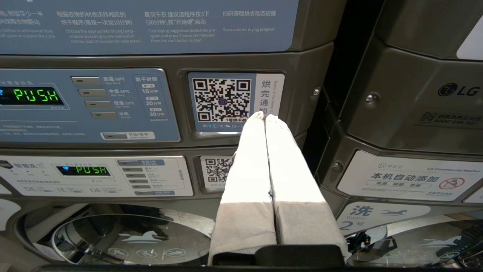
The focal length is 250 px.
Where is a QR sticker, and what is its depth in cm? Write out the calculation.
Pixel: (222, 93)
Edges: (194, 99), (250, 100)
Span in pixels = √((250 - 194)² + (100 - 99)²) = 56 px
Actual span ≈ 6.0 cm
Distance = focal length · actual span / span in pixels = 250 · 6.0 / 56 = 26.8 cm
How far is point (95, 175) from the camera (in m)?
0.360
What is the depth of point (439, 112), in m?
0.277
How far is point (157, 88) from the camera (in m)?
0.250
